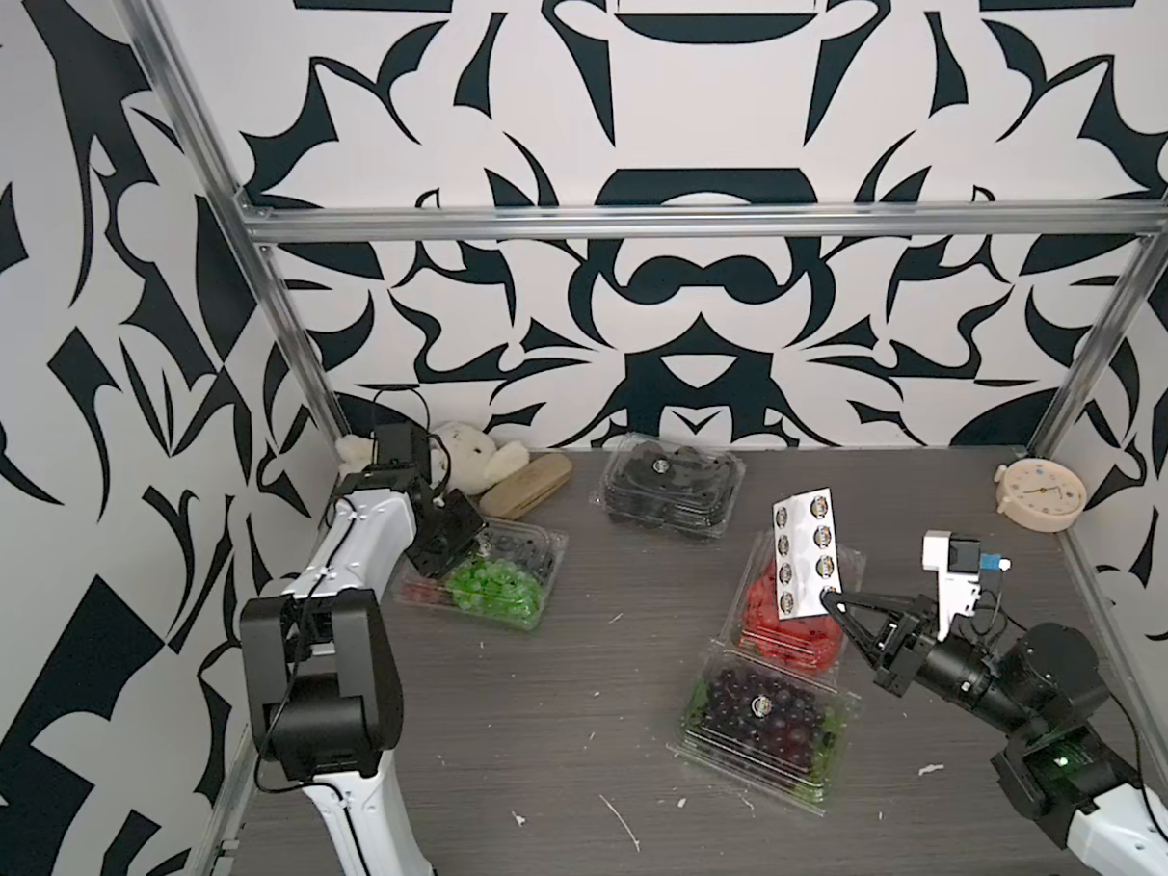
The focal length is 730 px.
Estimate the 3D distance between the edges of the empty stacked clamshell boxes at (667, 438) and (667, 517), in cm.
14.1
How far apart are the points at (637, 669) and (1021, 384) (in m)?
0.766
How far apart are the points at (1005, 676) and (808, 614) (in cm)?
18.0
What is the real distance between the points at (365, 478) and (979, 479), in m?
0.937
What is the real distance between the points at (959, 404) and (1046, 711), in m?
0.748
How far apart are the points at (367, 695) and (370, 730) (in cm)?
2.8
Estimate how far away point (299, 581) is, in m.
0.562
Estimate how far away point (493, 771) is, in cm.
90.6
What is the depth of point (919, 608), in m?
0.657
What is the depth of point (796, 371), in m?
1.158
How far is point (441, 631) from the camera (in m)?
1.013
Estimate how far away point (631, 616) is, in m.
1.027
